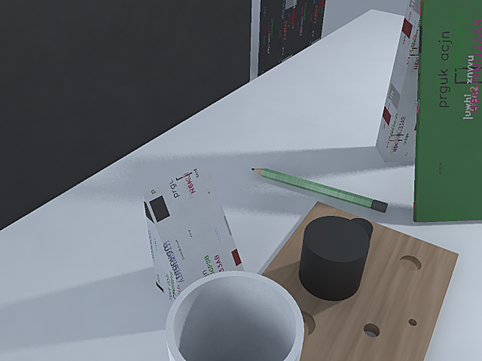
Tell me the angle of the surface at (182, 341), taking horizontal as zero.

87°

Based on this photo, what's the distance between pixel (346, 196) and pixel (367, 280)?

0.11 meters

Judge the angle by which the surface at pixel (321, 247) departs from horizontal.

0°

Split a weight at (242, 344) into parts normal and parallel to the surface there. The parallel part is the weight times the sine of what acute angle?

82°

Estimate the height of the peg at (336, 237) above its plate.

0.04 meters

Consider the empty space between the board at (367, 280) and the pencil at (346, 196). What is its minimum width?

0.02 meters

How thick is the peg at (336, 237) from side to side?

0.05 meters

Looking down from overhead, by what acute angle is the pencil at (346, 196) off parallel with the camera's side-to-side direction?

26°

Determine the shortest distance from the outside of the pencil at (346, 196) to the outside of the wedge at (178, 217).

0.12 meters

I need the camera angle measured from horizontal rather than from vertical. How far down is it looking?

37°

